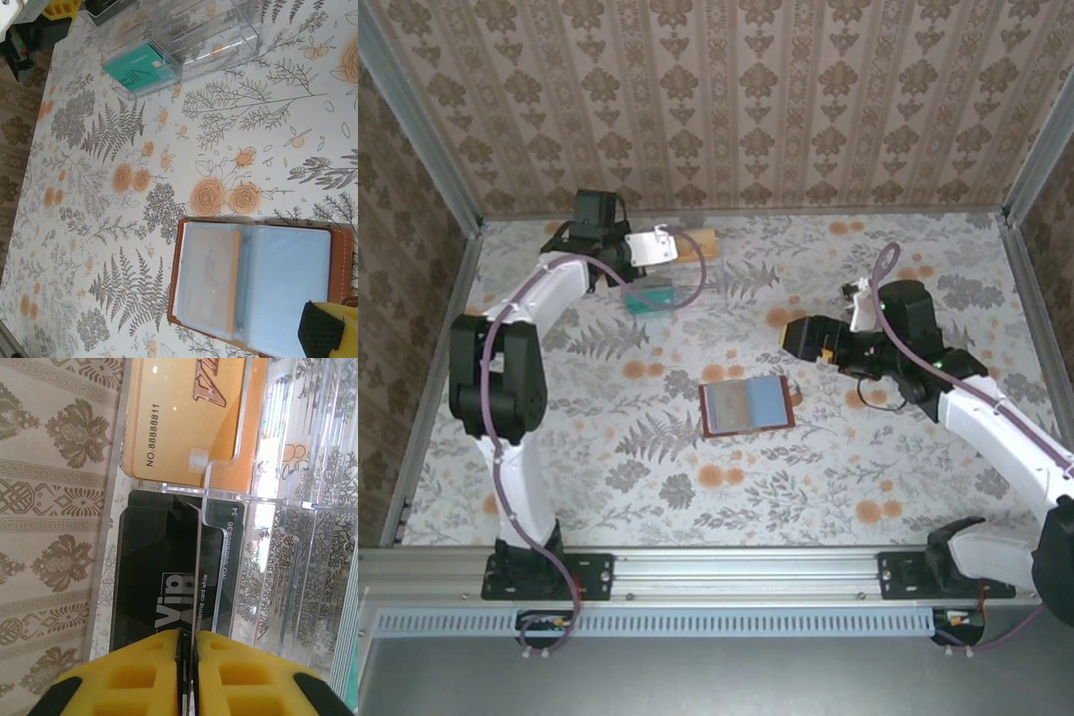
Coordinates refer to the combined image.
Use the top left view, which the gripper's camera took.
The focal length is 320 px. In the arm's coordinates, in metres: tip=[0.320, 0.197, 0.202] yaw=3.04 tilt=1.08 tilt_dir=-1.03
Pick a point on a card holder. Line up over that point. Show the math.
Card holder: at (253, 284)
Going straight down, the gripper lands at: (354, 311)
Gap right in the image ≈ -0.065 m
Gap up in the image ≈ 0.022 m
Image right, in the arm's axes = (cos(yaw), sin(yaw)) = (cos(3.04), sin(3.04)) = (-0.995, 0.101)
Image up, in the arm's axes = (-sin(yaw), cos(yaw)) = (-0.101, -0.995)
Move = gap right * image right + gap up * image up = -0.065 * (-0.995, 0.101) + 0.022 * (-0.101, -0.995) = (0.062, -0.028) m
Target = tip + move = (0.320, 0.197) + (0.062, -0.028) = (0.382, 0.169) m
Length of the move = sqrt(0.062^2 + (-0.028)^2) = 0.068 m
Already lined up (within 0.02 m)? 0.068 >= 0.02, so no
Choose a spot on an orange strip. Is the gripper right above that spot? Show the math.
Orange strip: at (234, 279)
Going straight down, the gripper lands at: (354, 311)
Gap right in the image ≈ -0.080 m
Gap up in the image ≈ 0.027 m
Image right, in the arm's axes = (cos(yaw), sin(yaw)) = (cos(3.04), sin(3.04)) = (-0.995, 0.101)
Image up, in the arm's axes = (-sin(yaw), cos(yaw)) = (-0.101, -0.995)
Move = gap right * image right + gap up * image up = -0.080 * (-0.995, 0.101) + 0.027 * (-0.101, -0.995) = (0.077, -0.035) m
Target = tip + move = (0.320, 0.197) + (0.077, -0.035) = (0.397, 0.162) m
Length of the move = sqrt(0.077^2 + (-0.035)^2) = 0.085 m
Lined up (within 0.02 m)? 0.085 >= 0.02, so no
